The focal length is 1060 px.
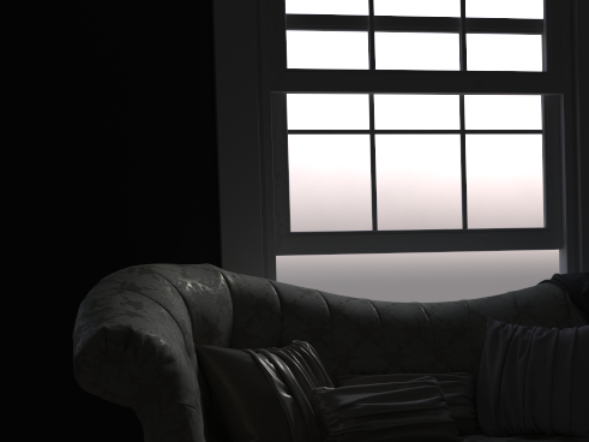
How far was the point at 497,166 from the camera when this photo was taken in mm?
4970

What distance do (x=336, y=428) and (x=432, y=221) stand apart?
157 centimetres

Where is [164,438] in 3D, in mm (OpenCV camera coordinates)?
(-379, 636, 3095)

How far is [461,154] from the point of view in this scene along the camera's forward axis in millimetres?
4946

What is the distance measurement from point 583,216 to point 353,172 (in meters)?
1.09

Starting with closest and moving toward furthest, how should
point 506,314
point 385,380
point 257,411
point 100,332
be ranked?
point 100,332 → point 257,411 → point 385,380 → point 506,314

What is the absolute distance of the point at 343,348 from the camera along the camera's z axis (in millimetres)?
4134

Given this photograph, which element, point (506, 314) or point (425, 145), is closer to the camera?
point (506, 314)

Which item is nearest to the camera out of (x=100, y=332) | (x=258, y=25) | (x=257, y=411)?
(x=100, y=332)

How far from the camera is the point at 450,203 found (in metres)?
4.93

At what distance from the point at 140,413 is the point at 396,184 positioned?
2155 mm

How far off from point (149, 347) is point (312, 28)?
218cm

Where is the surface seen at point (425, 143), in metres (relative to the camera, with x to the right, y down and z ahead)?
(0.60, -0.36, 4.93)

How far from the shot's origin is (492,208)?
4.95 meters

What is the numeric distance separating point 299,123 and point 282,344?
119 centimetres

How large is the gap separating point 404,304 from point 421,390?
628mm

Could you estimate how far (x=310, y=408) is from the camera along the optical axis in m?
3.70

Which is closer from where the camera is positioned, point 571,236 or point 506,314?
point 506,314

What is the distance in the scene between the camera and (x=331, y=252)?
4.82m

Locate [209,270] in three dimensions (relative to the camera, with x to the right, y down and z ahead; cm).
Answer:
(-32, 19, 407)

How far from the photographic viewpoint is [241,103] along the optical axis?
4730 mm

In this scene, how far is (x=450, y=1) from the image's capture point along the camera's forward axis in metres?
4.94

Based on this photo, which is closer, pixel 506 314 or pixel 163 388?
pixel 163 388
